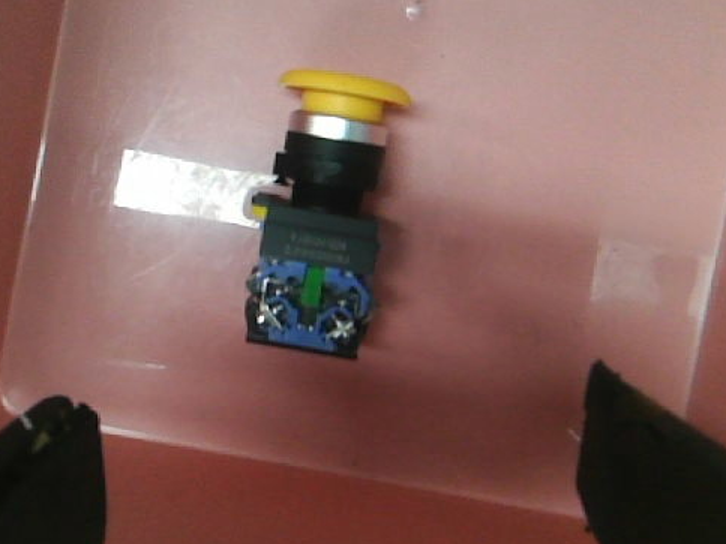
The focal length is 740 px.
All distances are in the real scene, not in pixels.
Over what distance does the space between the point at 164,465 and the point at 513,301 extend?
0.399 ft

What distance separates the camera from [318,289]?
0.685 ft

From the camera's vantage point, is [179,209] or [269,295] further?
[179,209]

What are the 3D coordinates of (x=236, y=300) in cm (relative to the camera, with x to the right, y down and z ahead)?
(-4.1, 0.9, 23.6)

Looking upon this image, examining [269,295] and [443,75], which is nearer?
[269,295]

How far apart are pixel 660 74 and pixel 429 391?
12.8cm

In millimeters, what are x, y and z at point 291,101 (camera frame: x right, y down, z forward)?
(-23, -55, 235)

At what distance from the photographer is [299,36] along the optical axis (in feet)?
0.765

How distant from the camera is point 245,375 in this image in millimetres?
236

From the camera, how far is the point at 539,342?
0.248 m

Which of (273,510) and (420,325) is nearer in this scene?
(273,510)

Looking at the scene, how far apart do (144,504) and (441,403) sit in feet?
0.321

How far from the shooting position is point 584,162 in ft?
0.805

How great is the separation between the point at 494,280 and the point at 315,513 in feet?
0.302

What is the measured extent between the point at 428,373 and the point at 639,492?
5.72 inches

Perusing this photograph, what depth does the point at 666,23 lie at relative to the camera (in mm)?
245

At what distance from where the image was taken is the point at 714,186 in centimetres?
25.0

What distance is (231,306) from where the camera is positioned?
0.235m

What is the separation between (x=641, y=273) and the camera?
0.250 meters

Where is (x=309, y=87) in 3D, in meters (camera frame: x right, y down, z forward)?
(-0.015, -0.051, 0.203)

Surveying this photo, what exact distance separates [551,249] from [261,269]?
3.86 inches
